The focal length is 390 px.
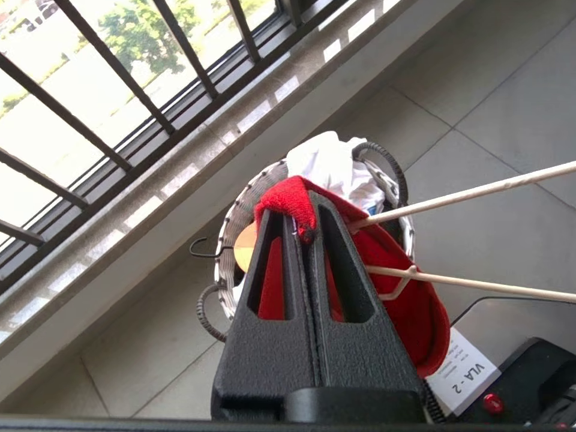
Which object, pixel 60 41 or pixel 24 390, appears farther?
pixel 24 390

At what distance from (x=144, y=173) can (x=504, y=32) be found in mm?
1102

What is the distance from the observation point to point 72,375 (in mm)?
1070

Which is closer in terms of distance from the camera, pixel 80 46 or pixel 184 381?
pixel 80 46

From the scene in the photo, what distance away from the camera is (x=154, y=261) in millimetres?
1027

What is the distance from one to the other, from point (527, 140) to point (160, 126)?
928 millimetres

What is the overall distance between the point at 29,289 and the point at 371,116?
1017 mm

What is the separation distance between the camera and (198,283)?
109.5 centimetres

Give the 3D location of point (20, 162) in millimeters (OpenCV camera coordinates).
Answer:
(-488, -97, 682)

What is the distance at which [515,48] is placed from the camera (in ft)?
3.795

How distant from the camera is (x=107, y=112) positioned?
80.7cm

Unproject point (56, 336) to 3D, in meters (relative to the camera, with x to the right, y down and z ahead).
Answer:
(-0.603, 0.313, 0.970)

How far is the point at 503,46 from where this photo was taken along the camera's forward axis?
3.834ft

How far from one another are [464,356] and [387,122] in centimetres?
70.6

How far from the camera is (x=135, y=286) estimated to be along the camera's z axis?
104.5 cm

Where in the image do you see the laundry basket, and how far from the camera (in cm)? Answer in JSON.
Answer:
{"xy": [227, 240], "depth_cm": 76.2}

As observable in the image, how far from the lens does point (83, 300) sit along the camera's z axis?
94.1 centimetres
